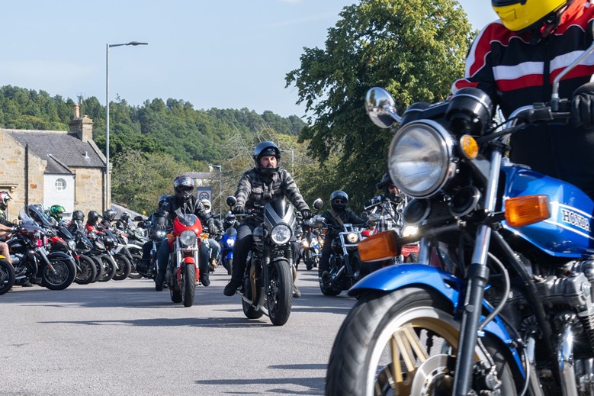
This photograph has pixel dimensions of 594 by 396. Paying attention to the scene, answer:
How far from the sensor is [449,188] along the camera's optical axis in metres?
4.18

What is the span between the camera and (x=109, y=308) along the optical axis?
17.8 meters

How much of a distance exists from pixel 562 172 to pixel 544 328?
780 mm

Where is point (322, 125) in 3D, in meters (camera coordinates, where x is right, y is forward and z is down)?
(1.03, 54.04, -3.01)

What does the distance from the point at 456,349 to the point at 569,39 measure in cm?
138

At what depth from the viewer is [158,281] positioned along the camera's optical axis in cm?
2148

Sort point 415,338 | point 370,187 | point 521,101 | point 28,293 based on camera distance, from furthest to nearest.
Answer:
point 370,187 → point 28,293 → point 521,101 → point 415,338

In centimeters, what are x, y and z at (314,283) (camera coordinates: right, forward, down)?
(38, 2859, 188)

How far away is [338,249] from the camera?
21.3m

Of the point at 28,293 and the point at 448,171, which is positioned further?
the point at 28,293

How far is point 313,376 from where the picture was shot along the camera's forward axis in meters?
9.19

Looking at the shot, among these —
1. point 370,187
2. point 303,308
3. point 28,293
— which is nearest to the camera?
point 303,308

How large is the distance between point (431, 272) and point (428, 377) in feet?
1.06

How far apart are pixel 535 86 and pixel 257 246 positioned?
947 centimetres

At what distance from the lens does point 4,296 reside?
21.8 m

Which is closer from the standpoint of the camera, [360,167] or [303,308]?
[303,308]

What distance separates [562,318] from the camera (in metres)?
4.30

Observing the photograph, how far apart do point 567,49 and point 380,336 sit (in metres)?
1.60

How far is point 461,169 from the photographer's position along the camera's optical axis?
163 inches

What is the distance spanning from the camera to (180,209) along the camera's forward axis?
18.2 meters

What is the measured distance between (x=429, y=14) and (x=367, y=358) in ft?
169

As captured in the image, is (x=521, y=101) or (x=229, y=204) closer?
(x=521, y=101)

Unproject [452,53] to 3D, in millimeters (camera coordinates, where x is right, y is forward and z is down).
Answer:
(6326, 53620, -5883)
